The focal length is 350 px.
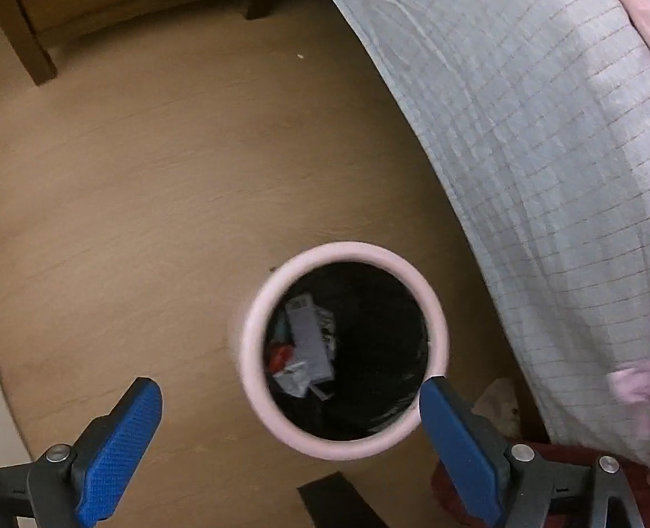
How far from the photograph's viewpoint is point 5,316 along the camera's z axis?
35.8 cm

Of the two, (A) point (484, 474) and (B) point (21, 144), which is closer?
(A) point (484, 474)

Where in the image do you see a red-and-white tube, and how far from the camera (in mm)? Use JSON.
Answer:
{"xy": [286, 361], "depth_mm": 371}

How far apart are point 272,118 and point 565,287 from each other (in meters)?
0.493

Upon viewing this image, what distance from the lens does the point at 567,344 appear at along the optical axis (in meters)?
0.269

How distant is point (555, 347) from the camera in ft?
0.947

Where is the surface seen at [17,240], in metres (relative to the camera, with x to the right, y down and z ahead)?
(-0.476, -0.046, 0.382)

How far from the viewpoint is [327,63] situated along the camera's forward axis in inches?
23.63

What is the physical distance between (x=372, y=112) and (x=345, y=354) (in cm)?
43.7

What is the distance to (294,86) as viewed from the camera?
56.9cm

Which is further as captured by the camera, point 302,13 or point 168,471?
point 302,13

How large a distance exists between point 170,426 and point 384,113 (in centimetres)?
64.8

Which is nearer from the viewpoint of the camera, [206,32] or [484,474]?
[484,474]

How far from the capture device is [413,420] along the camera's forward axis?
0.273 m

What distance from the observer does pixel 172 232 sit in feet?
1.525

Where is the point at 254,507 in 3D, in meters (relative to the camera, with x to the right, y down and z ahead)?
(-0.099, 0.372, 0.427)

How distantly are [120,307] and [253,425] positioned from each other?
0.256 m

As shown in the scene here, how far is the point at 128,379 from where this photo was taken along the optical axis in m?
0.410
